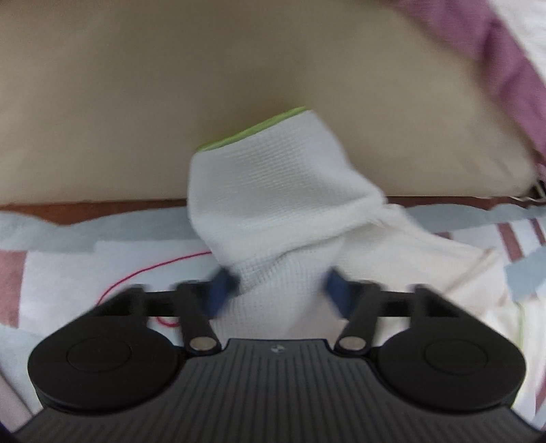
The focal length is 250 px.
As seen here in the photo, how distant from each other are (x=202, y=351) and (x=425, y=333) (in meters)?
0.067

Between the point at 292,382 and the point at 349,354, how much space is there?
1.9 centimetres

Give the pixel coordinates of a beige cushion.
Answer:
(171, 85)

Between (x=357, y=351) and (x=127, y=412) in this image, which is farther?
(x=357, y=351)

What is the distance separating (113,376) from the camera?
4.7 cm

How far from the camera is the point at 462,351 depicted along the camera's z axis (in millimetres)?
52

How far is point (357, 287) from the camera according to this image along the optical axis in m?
0.102

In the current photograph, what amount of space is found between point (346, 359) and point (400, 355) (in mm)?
15

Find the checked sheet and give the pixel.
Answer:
(68, 266)

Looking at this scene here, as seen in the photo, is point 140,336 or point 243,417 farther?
point 140,336

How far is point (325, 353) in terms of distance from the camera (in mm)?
61

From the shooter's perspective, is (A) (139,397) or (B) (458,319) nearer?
(A) (139,397)

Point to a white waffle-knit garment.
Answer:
(283, 204)

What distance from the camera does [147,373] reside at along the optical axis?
50 mm

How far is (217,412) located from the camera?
43 millimetres

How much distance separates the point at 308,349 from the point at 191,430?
0.126 feet

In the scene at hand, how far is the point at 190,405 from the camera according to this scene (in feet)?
0.144

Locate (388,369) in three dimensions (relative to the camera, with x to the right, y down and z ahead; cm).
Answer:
(2.9, 3.8, 5.3)

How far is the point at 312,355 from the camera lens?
6.1 cm

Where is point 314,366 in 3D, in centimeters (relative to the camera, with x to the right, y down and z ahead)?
(1.0, 3.7, 5.7)
